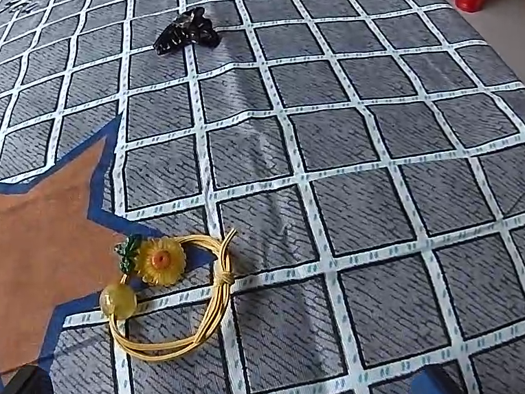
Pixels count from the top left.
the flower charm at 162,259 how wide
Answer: 1.8cm
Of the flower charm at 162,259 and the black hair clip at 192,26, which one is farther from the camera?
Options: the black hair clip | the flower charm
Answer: the black hair clip
